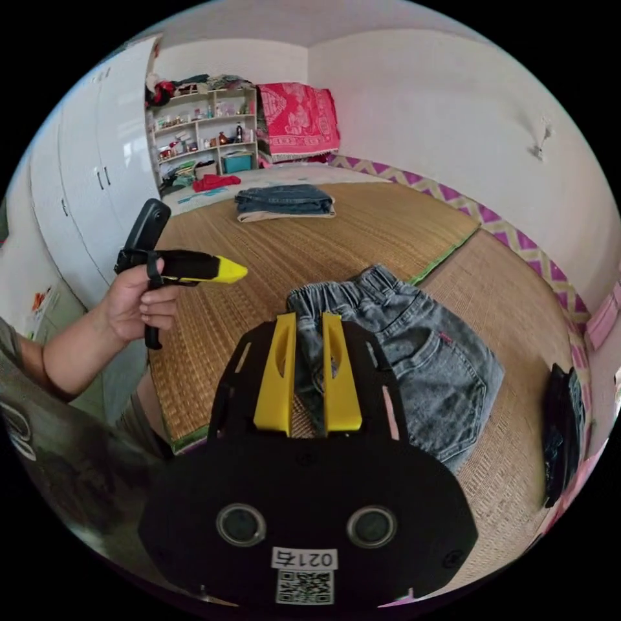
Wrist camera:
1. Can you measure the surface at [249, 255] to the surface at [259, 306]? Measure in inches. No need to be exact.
9
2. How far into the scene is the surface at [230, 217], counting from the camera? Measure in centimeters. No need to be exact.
76
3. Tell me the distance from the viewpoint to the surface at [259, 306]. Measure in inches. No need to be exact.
17
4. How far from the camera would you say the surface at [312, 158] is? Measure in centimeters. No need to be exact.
208
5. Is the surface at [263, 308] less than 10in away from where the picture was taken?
No.
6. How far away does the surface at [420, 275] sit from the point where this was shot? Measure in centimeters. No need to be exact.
55
